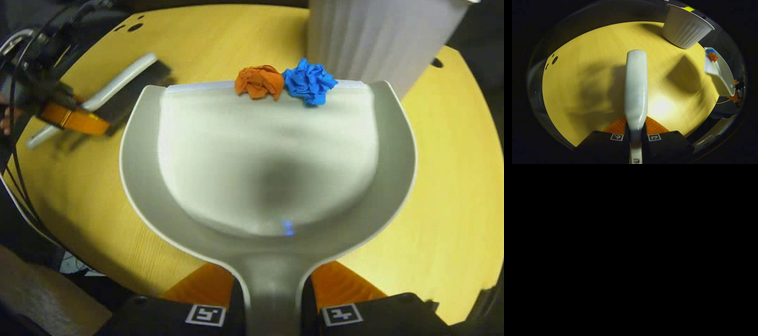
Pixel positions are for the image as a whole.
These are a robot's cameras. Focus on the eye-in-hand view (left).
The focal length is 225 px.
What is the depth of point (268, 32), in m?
0.338
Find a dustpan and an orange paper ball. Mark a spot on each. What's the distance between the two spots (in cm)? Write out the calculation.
Dustpan: at (271, 174), depth ≈ 16.6 cm
Orange paper ball: at (259, 81), depth ≈ 16.9 cm
Offset across the image ≈ 8.2 cm
Depth offset = 16.9 − 16.6 = 0.3 cm
Total distance = √(offset across the image² + depth offset²) = √(8.2² + 0.3²) = 8.2 cm
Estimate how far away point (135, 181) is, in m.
0.137
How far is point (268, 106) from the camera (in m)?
0.178
